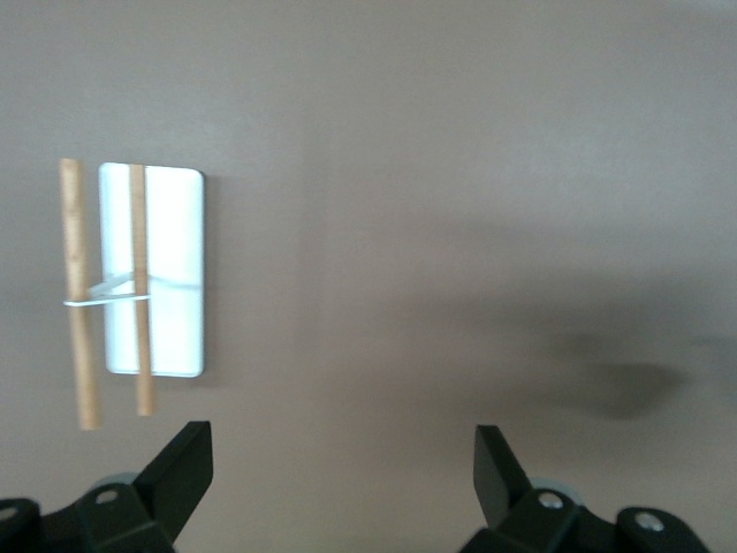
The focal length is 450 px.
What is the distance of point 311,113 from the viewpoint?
1.574 feet

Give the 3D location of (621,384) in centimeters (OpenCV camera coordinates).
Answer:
(32.0, 13.2, 56.9)

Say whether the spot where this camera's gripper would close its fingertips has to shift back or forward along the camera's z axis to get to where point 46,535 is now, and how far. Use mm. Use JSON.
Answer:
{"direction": "back", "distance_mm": 65}

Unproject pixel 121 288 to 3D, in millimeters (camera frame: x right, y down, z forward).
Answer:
(-267, 8, 473)

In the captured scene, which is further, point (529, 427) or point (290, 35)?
point (529, 427)

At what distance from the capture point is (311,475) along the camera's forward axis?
571 millimetres

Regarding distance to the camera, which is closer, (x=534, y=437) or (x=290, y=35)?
(x=290, y=35)

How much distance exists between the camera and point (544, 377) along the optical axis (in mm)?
561

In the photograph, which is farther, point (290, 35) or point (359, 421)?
point (359, 421)

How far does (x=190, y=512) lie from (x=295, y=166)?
406 millimetres

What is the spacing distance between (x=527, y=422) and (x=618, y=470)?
15.3 centimetres

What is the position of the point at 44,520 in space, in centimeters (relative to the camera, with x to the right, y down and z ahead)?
(-7.7, 5.6, 10.5)

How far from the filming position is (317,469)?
1.867 feet

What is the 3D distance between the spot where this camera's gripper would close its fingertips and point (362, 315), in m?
0.366

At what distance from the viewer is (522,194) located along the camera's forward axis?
1.677 ft

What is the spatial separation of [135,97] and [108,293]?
0.680ft

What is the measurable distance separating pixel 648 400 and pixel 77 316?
657mm

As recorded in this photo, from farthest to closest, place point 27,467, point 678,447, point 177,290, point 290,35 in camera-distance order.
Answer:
point 678,447 > point 27,467 > point 177,290 > point 290,35

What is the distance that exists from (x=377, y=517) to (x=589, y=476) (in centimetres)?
29.0

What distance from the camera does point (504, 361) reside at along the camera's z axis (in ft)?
1.814

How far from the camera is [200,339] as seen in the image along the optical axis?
520 mm

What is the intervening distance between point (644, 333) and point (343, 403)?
1.270 ft

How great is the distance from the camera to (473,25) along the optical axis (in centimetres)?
47.1

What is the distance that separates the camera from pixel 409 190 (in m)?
0.503

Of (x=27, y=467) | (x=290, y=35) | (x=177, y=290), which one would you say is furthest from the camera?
(x=27, y=467)

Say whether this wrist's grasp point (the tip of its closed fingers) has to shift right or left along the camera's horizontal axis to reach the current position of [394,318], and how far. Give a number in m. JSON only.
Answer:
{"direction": "right", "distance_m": 0.037}

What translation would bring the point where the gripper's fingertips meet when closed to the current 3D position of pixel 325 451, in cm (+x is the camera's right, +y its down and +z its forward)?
(-4.9, 15.3, 40.0)
